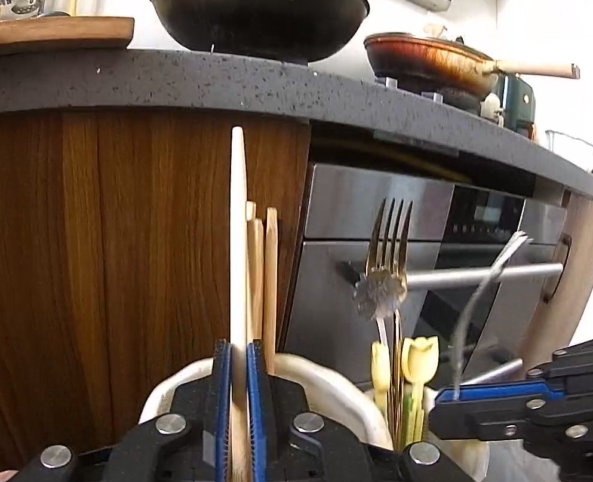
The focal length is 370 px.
Which is further into the scene, the spot at pixel (64, 29) or the spot at pixel (22, 306)?
spot at pixel (22, 306)
Which is further into the scene, the spot at pixel (416, 86) or the spot at pixel (248, 185)?
spot at pixel (416, 86)
Which is further into the scene, the spot at pixel (329, 205) or the spot at pixel (98, 193)?
spot at pixel (329, 205)
What distance separates the spot at pixel (150, 266) from the camera, in inches?
12.1
